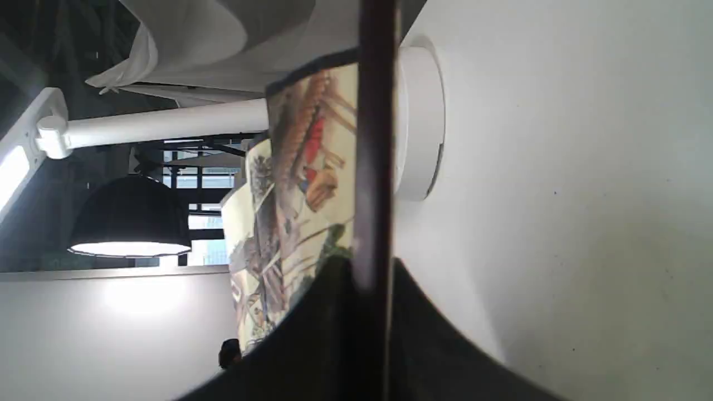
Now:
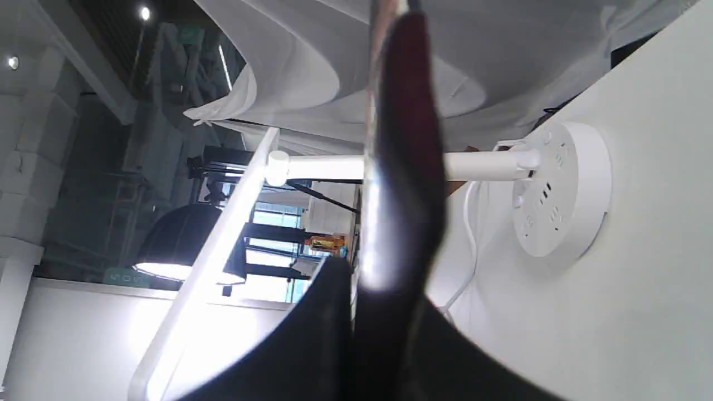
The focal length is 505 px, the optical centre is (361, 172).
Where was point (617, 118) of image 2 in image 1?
[445, 37]
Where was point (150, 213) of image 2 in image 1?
[85, 191]
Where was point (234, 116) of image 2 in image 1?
[141, 79]
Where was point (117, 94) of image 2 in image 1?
[24, 69]
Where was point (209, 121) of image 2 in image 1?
[115, 87]
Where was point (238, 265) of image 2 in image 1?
[181, 234]
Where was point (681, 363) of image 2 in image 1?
[502, 307]
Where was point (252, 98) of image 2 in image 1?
[154, 58]
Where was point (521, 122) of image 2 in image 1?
hidden
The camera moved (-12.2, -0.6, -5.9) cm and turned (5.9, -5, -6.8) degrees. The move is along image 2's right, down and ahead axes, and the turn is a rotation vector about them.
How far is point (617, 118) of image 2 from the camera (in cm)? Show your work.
In image 1: (445, 37)
Lens distortion: small
Without the rotation = (445, 37) rotated by (-5.9, 5, 6.8) degrees = (501, 103)
Parallax in x = 501 - 617 = -116 px
Pixels from centre = 501 - 361 = 140 px
Depth = (focal length * move right - pixels from centre * move ahead) / parallax = (505 * (-12.2) - 140 * (-5.9)) / (-116) = (-6161 - (-826)) / (-116) = -5335 / (-116) = 46.0 cm
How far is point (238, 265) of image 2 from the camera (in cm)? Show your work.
In image 1: (181, 234)
Lens distortion: small
Without the rotation = (181, 234) rotated by (-5.9, 5, 6.8) degrees = (218, 266)
Parallax in x = 218 - 238 = -20 px
Pixels from centre = 218 - 361 = -143 px
Depth = (focal length * move right - pixels from centre * move ahead) / parallax = (505 * (-12.2) - (-143) * (-5.9)) / (-20) = (-6161 - 843.7) / (-20) = -7004.7 / (-20) = 350.2 cm
